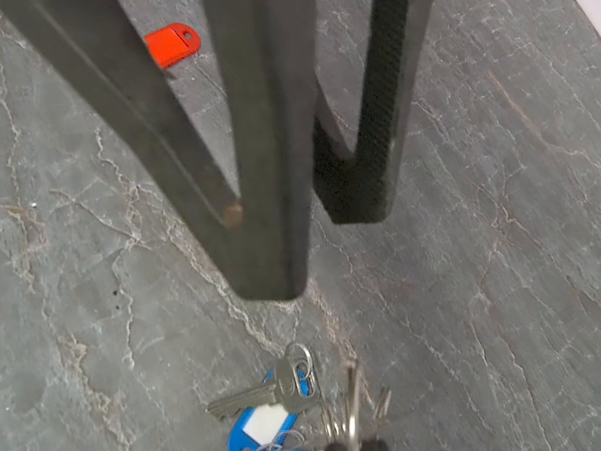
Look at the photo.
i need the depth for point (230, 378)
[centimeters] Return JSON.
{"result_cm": 25.4}
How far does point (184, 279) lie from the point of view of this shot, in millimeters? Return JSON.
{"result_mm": 265}
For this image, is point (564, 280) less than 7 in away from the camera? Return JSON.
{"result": false}
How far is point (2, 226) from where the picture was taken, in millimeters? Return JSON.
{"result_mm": 250}
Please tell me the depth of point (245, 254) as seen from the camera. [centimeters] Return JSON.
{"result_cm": 9.2}
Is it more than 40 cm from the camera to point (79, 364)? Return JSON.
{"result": false}
